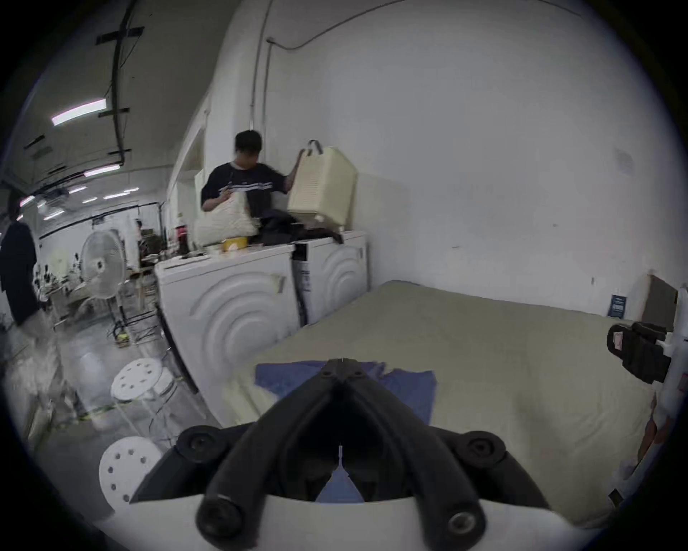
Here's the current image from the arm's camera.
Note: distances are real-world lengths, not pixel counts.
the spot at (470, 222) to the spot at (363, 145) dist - 0.93 metres
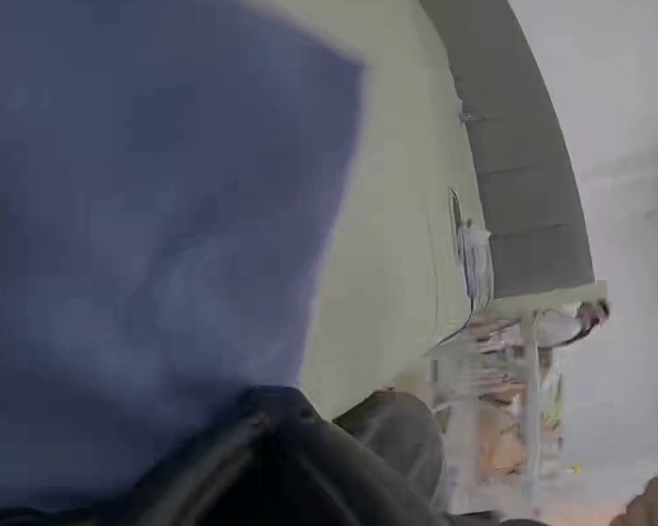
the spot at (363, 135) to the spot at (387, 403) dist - 0.24 metres
